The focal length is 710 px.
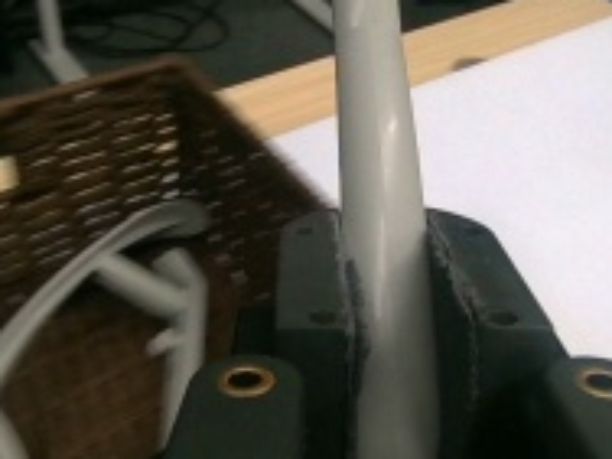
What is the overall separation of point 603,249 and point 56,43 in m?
1.539

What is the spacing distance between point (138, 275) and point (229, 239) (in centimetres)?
5.2

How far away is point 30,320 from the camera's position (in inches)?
14.03

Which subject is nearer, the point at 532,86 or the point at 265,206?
the point at 265,206

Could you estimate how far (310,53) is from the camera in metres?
1.889

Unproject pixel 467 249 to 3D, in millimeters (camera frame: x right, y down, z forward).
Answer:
(22, 3, 98)

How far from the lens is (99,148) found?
1.215 feet

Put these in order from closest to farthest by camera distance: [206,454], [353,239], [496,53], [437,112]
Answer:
[206,454] → [353,239] → [437,112] → [496,53]

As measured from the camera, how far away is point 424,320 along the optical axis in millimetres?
95

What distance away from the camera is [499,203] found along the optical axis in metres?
0.486

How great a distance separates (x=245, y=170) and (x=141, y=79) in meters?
0.076

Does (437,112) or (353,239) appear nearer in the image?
(353,239)

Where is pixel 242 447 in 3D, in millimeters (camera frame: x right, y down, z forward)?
(-6, 20, 64)

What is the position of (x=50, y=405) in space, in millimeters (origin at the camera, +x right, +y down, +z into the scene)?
(-123, 85, 343)

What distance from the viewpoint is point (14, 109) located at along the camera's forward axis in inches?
12.89

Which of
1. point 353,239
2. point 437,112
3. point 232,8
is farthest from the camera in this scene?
point 232,8

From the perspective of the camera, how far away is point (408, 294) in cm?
9.7

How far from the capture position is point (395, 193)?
10.9cm

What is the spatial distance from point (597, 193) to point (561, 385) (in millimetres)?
471

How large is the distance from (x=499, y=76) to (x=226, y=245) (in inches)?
12.89

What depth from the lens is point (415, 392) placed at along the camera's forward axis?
3.56 inches

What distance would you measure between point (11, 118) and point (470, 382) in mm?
303

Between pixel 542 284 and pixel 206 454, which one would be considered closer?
pixel 206 454
